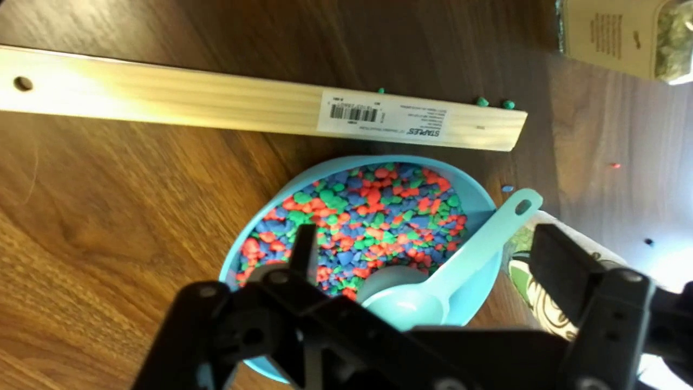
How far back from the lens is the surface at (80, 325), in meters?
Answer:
0.272 meters from the camera.
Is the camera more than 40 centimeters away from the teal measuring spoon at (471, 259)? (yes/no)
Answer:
No
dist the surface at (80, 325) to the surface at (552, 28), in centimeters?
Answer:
Approximately 37.2 centimeters.
